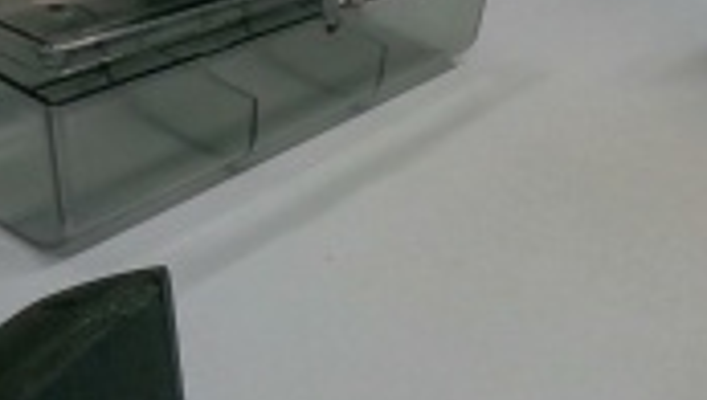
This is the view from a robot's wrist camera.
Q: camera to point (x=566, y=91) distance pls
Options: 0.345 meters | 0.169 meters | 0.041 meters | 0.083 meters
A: 0.345 meters
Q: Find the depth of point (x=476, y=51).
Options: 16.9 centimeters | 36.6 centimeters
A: 36.6 centimeters
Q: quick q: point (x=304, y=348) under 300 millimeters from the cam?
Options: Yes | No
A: Yes
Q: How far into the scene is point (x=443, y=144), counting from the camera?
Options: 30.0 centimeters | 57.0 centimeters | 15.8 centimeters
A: 30.0 centimeters
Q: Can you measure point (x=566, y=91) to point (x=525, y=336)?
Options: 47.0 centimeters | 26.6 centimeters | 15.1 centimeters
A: 15.1 centimeters
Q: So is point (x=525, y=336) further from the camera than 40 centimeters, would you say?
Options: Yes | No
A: No
